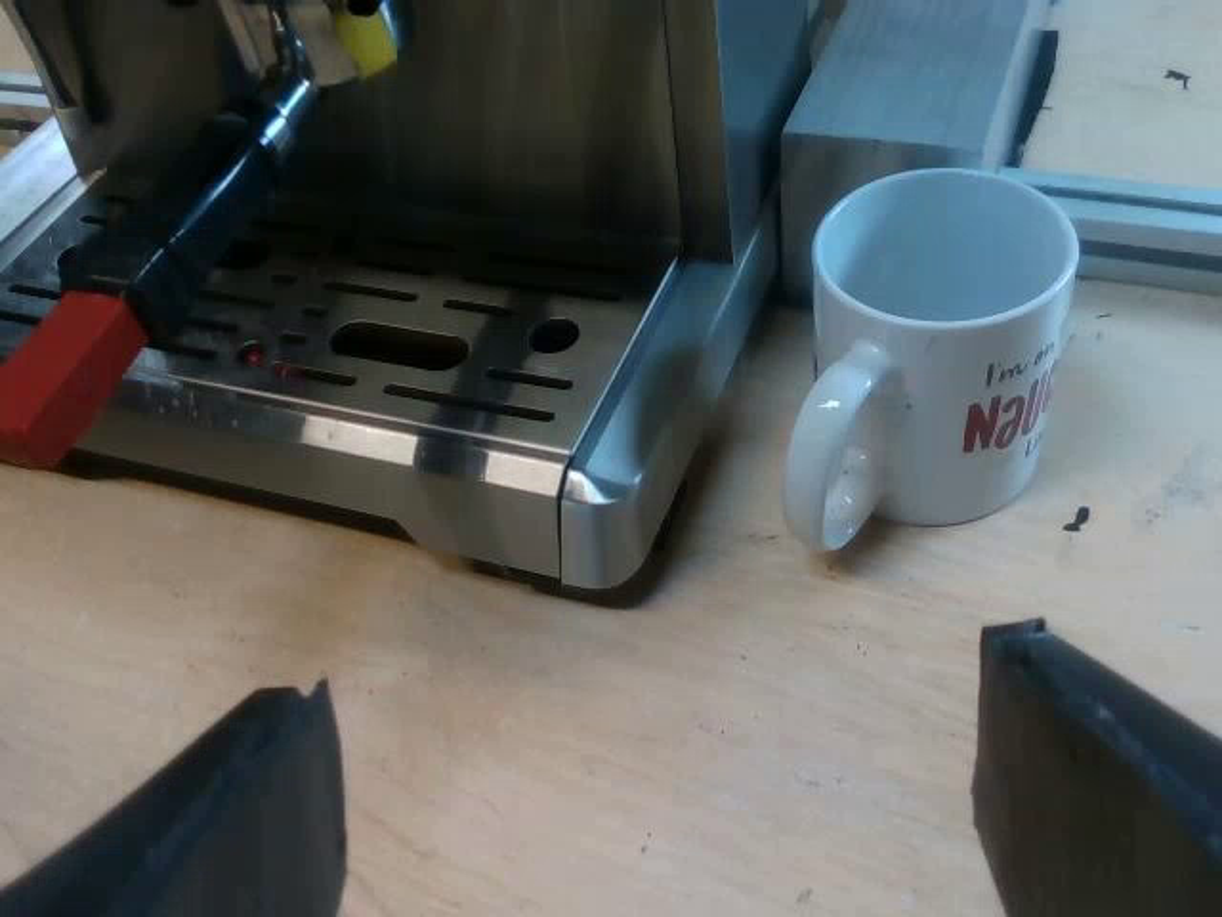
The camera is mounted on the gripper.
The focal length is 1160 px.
Rotating the image by a half turn, which half holds the white mug, left or right?
a: left
b: right
a
Moving the grey block seen at column 919, row 81 the greatest distance sideways to touch a side border, which border, left or right, would it touch?
a: left
b: right
a
